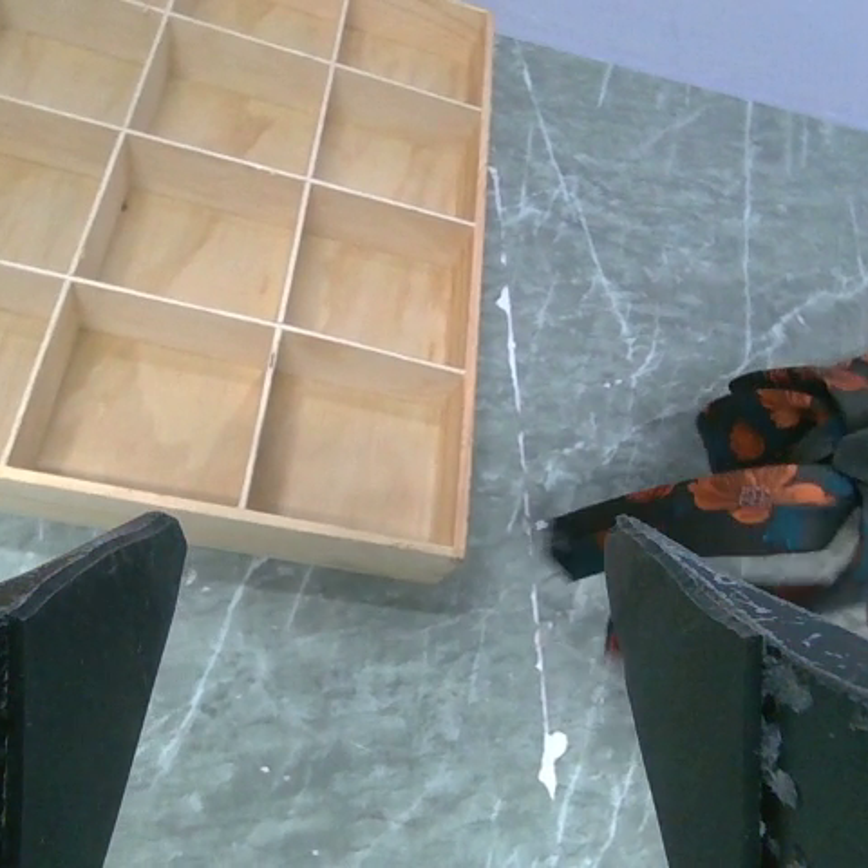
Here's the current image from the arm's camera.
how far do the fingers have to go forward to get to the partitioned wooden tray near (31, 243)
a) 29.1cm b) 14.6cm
a

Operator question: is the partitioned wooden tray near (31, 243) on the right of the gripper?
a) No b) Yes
a

